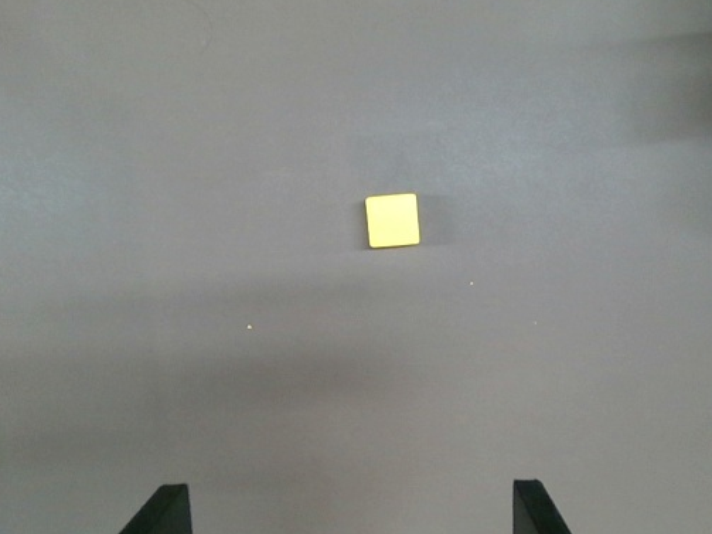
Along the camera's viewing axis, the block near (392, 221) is 539mm out.
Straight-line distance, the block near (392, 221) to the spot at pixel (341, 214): 69mm.
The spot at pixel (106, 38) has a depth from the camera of 589mm.
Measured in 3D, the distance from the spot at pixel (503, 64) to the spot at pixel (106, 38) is 408mm.
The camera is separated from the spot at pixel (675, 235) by 554mm.
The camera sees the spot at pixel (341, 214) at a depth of 584mm.
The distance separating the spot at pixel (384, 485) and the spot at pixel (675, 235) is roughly 416mm.
